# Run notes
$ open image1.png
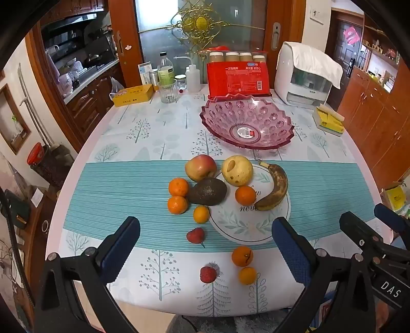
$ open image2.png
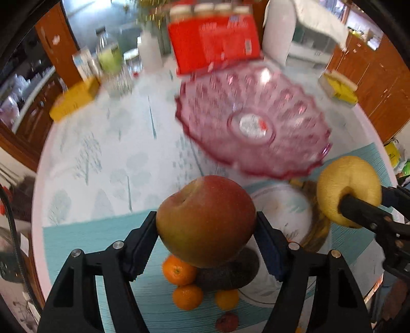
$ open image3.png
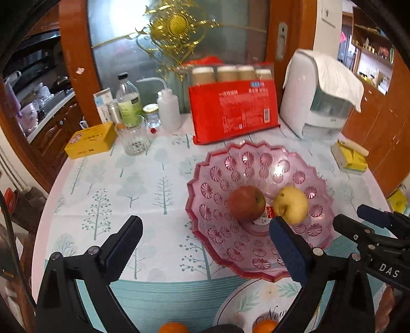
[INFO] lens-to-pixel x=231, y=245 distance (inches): 9
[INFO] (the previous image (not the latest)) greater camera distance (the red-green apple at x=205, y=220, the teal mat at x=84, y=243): teal mat
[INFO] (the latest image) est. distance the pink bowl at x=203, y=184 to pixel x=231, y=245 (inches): 5
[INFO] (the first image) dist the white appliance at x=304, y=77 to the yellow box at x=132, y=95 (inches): 30
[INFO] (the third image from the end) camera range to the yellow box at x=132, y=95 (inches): 23
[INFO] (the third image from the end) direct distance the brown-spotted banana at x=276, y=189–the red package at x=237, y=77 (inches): 18
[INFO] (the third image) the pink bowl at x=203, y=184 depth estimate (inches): 11
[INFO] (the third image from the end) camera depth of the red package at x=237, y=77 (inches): 21
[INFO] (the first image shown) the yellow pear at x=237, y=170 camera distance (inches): 13
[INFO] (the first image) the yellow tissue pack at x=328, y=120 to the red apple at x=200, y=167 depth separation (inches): 5
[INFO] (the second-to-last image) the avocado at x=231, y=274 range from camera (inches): 6
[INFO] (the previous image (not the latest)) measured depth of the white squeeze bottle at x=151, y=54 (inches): 13
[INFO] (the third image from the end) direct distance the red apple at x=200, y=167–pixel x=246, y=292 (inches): 11
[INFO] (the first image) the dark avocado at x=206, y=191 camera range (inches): 12
